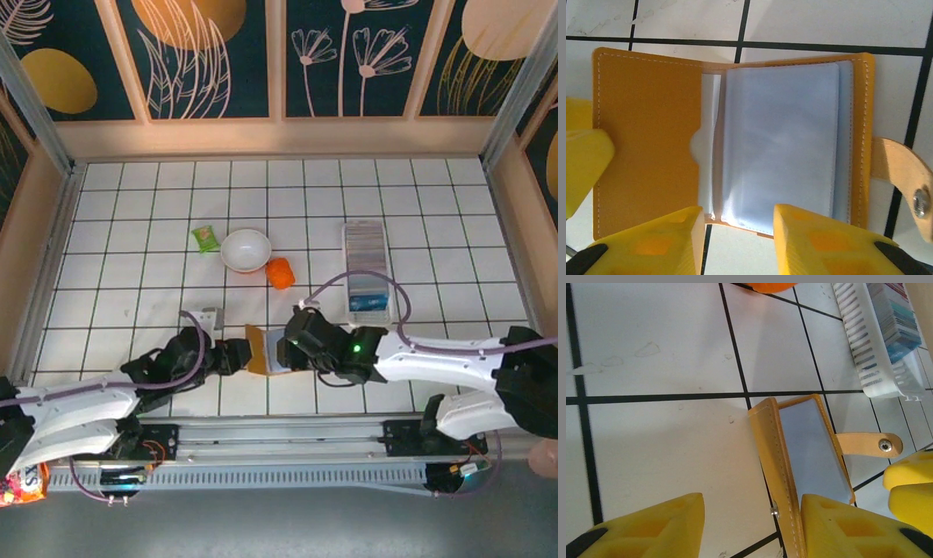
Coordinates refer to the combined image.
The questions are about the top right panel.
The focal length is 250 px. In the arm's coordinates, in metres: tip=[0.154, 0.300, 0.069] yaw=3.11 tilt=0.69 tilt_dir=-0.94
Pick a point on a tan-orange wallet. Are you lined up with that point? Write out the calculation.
Tan-orange wallet: at (652, 137)
Going straight down, the gripper lands at: (777, 192)
Gap right in the image ≈ -0.058 m
Gap up in the image ≈ 0.032 m
Image right, in the arm's axes = (cos(yaw), sin(yaw)) = (cos(3.11), sin(3.11)) = (-1.000, 0.032)
Image up, in the arm's axes = (-sin(yaw), cos(yaw)) = (-0.032, -1.000)
Move = gap right · image right + gap up · image up = -0.058 · (-1.000, 0.032) + 0.032 · (-0.032, -1.000) = (0.057, -0.034) m
Target = tip + move = (0.154, 0.300) + (0.057, -0.034) = (0.211, 0.266) m
Length of the move = √(0.057² + (-0.034)²) = 0.066 m
Lined up (within 0.02 m)? 0.066 ≥ 0.02, so no
